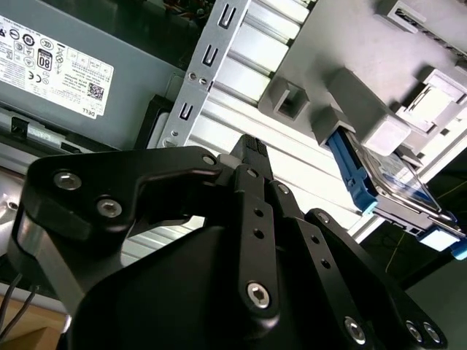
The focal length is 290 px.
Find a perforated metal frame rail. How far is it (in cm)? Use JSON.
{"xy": [228, 14], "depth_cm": 14.9}
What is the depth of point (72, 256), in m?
0.068
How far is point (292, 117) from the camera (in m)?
0.319
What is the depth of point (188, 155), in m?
0.111
